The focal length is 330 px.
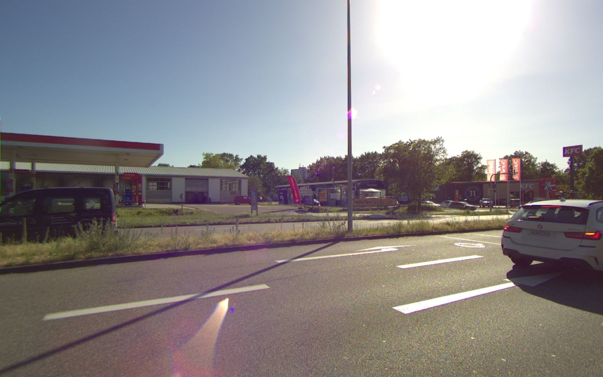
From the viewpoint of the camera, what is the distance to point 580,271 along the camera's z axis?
642 centimetres

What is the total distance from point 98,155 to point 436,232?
119 ft

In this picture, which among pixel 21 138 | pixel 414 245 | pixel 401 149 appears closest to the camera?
pixel 414 245

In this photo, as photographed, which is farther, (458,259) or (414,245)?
(414,245)

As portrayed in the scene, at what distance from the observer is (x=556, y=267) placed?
6.78 m

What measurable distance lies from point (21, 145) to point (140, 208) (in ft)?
86.6

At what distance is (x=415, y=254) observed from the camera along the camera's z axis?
7983mm

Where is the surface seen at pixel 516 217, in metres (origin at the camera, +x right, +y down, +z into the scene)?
(4.22, 0.54, 6.36)

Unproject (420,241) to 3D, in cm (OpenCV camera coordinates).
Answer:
(376, 159, 1022)

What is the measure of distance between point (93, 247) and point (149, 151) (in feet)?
92.4

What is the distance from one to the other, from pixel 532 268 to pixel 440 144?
35.1m

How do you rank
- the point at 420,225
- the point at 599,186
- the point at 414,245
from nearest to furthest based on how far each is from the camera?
1. the point at 414,245
2. the point at 420,225
3. the point at 599,186

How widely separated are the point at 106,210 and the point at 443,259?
9467 mm

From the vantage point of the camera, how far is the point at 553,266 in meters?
6.86

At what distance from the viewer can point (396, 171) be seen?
3602 cm

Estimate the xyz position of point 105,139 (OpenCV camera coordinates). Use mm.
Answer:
(-17573, -4202, 29318)

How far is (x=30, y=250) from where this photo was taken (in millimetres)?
6682

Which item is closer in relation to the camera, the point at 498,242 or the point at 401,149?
the point at 498,242

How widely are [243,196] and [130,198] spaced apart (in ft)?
145

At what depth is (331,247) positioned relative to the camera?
8.78 meters

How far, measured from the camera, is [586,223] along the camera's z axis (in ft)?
18.5

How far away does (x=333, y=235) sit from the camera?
10.5 meters

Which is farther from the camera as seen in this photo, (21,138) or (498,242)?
(21,138)
